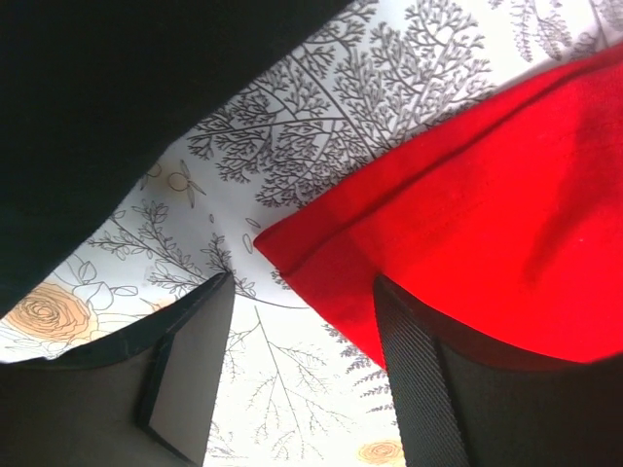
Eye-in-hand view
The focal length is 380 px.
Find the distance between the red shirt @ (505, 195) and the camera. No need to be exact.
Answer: about 123 mm
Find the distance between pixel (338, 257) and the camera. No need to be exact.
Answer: about 137 mm
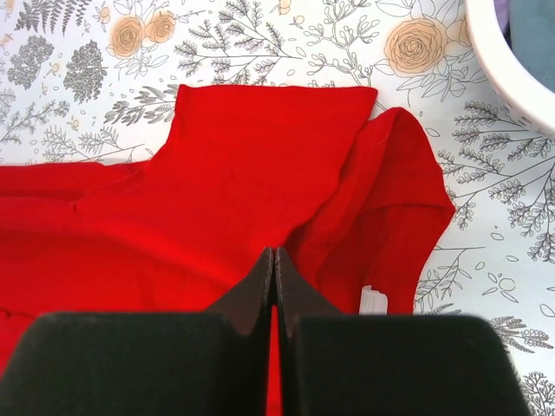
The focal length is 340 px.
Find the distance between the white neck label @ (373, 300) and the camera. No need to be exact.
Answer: about 219 mm
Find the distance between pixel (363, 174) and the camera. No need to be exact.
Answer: about 222 mm
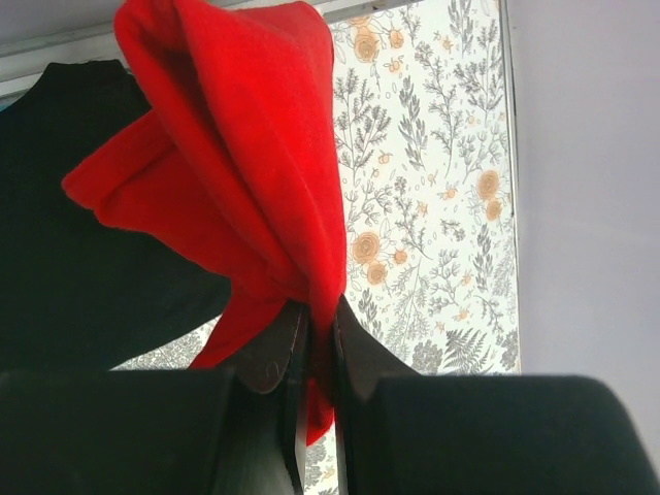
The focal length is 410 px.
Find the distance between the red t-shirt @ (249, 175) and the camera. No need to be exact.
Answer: about 112 mm
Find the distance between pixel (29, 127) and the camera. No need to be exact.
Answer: about 294 mm
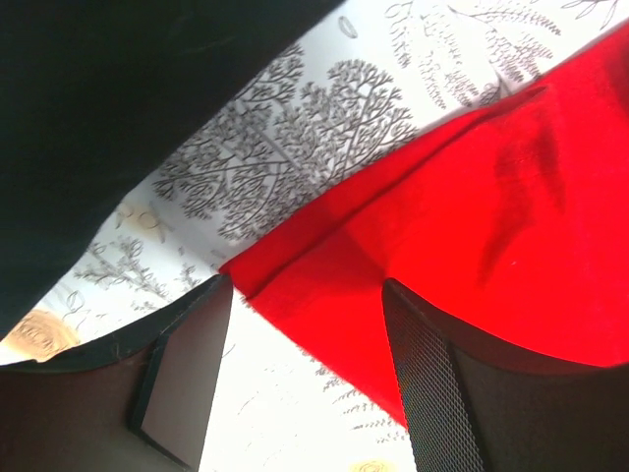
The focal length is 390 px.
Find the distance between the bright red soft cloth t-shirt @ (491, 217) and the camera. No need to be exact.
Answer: about 137 mm
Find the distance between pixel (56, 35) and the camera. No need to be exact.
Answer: about 57 mm
